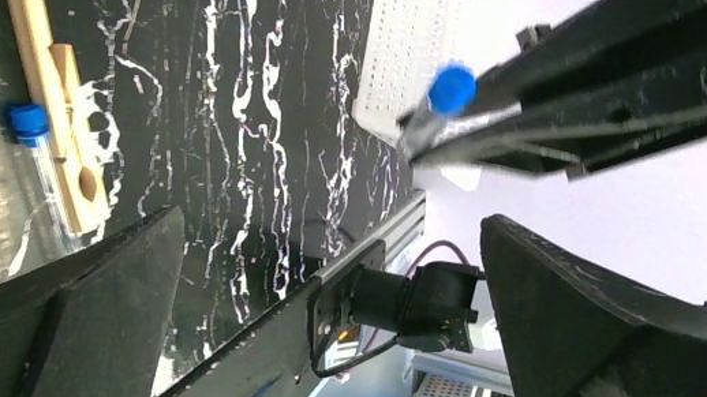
- Seen from the camera, which direction should I sweep my arm to get from the blue-capped tube @ [452, 90] over to the wooden stick @ [82, 186]: right or left?
- left
- If a gripper meant to grasp the leftmost of the blue-capped tube @ [452, 90] or the wooden stick @ [82, 186] in the image slipped onto the other one, which did it end up grasping?
- the blue-capped tube
- First claim: the wooden stick @ [82, 186] is closer to the camera than the blue-capped tube @ [452, 90]. Second claim: the blue-capped tube @ [452, 90] is closer to the camera than the wooden stick @ [82, 186]. Which should be rejected, the first claim or the second claim?
- the first claim
- Would the wooden stick @ [82, 186] need a longer hook than the blue-capped tube @ [452, 90] to pull it in to the camera?
- yes
